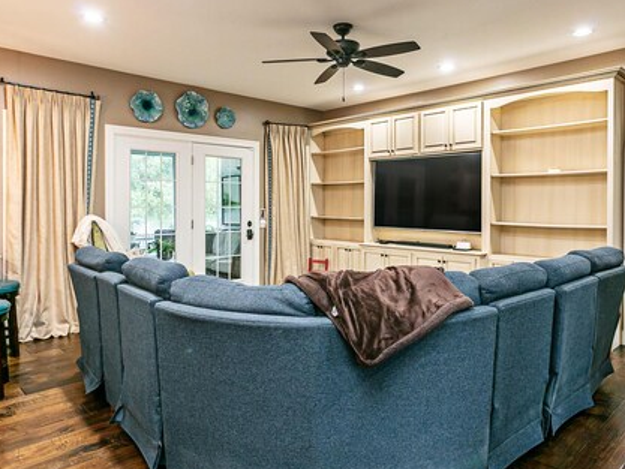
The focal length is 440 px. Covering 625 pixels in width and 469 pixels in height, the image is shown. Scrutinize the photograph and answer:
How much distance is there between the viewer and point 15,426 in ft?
8.96

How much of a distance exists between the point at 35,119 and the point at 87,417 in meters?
3.00

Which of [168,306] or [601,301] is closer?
[168,306]

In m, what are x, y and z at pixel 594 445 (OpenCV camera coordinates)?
(1.56, 1.16, 2.43)

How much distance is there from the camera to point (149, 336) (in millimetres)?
2164

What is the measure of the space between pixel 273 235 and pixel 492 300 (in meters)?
4.51

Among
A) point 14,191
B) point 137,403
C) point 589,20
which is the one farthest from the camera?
point 14,191

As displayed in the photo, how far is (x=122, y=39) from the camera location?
12.6 feet

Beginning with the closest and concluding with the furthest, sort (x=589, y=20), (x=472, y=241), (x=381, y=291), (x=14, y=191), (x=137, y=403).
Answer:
(x=381, y=291) < (x=137, y=403) < (x=589, y=20) < (x=14, y=191) < (x=472, y=241)

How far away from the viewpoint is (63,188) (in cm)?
447

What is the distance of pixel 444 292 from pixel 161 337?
1300mm

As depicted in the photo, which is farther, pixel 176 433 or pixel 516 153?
pixel 516 153

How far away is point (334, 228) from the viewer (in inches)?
270

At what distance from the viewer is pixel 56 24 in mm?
3544

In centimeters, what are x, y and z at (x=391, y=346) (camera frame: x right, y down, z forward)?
(31, 43, 171)

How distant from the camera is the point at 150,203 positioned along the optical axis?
5.16 metres

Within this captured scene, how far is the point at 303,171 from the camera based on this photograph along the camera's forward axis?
6597 mm

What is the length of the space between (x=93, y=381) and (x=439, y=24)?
3.76m

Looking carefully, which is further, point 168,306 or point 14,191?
point 14,191

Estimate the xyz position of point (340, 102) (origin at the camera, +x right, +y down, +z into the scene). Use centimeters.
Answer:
(43, -197, 635)

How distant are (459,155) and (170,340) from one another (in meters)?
4.02

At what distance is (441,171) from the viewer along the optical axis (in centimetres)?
513

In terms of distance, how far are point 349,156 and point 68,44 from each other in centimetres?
388
